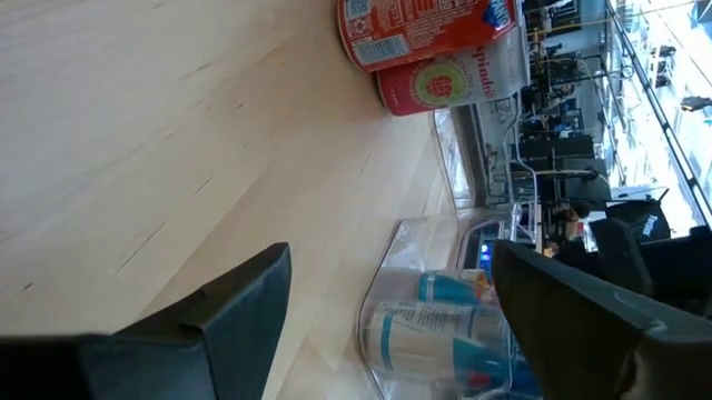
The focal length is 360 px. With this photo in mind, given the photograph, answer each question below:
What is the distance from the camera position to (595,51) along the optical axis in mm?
3842

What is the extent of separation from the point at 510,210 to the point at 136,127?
1.991 feet

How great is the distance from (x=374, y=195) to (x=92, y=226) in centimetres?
21.5

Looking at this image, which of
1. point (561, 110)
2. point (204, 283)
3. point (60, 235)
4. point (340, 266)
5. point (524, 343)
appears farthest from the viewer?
point (561, 110)

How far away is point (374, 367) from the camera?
0.27m

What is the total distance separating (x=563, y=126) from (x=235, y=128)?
179.22 inches

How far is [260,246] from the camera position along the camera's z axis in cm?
18.8

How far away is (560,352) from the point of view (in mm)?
77

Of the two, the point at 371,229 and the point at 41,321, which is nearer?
the point at 41,321

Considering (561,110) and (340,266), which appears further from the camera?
(561,110)

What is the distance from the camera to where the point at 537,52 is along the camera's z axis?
4.04 meters

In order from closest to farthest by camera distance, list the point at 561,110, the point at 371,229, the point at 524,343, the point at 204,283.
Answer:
the point at 524,343 < the point at 204,283 < the point at 371,229 < the point at 561,110

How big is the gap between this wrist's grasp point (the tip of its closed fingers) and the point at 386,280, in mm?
209

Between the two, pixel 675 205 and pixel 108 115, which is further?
pixel 675 205

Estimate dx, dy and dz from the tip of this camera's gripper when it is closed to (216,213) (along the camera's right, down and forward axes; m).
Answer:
(-0.073, -0.011, 0.055)

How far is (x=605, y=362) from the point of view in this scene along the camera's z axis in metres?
0.07

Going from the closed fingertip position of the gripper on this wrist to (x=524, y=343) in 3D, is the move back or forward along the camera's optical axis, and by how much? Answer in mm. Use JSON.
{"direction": "back", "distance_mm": 19}

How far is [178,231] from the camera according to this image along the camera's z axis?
0.15 meters

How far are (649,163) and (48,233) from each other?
4797 mm

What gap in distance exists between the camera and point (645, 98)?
3.79 metres

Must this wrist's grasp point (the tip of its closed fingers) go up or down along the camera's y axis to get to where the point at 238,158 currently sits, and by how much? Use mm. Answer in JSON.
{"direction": "up", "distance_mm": 38}

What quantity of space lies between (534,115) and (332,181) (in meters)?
4.40

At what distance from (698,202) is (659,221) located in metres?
1.58

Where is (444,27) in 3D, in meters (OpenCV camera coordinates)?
(0.059, -0.112, 0.237)

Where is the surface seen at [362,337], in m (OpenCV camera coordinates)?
(0.006, 0.105, 0.270)

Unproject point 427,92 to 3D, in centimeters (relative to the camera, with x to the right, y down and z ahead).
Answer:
(6.1, -8.6, 29.8)

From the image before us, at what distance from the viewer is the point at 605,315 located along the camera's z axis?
64 mm
